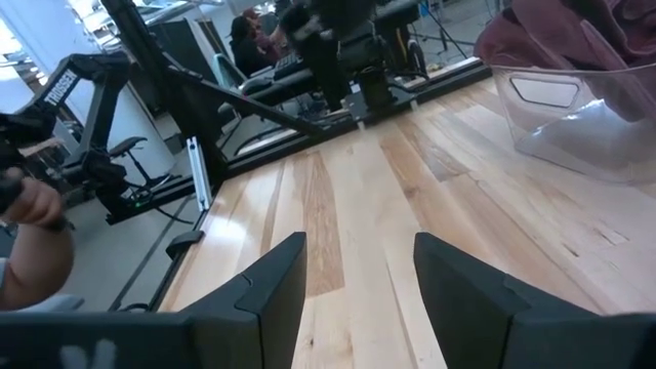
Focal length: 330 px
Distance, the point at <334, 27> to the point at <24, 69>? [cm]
Roughly 422.2 cm.

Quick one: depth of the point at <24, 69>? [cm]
The point at <24, 69> sits about 321.9 cm away.

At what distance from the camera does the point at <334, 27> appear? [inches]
The camera is 15.5 in from the point at <334, 27>.

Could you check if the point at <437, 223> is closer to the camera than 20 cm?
No

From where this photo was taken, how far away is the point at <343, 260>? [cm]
Estimated at 34.1 cm.

